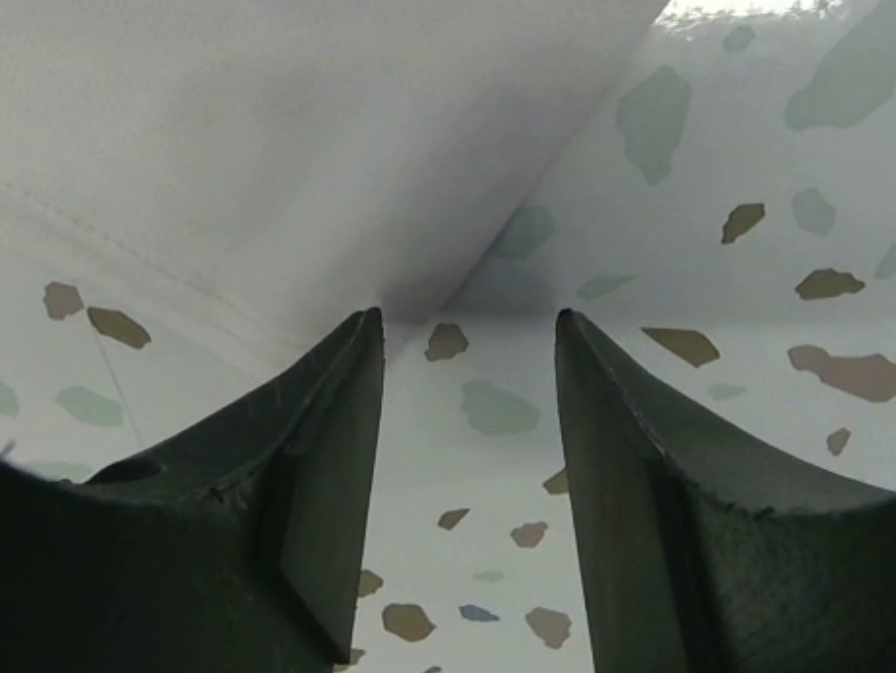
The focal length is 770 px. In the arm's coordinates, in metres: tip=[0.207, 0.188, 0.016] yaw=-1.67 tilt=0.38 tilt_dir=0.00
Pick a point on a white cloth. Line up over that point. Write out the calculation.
White cloth: at (235, 36)
Where the gripper would land: (470, 302)
Error right in the image ≈ -0.040 m
Error up in the image ≈ 0.055 m
Image right, in the arm's axes = (cos(yaw), sin(yaw)) = (cos(-1.67), sin(-1.67)) = (-0.099, -0.995)
Image up, in the arm's axes = (-sin(yaw), cos(yaw)) = (0.995, -0.099)
Move = error right × image right + error up × image up = -0.040 × (-0.099, -0.995) + 0.055 × (0.995, -0.099) = (0.059, 0.034) m
Goal = tip + move = (0.207, 0.188) + (0.059, 0.034) = (0.266, 0.222) m
Distance to move = √(0.059² + 0.034²) = 0.068 m
Lined up before the move (within 0.02 m)? 0.068 ≥ 0.02, so no
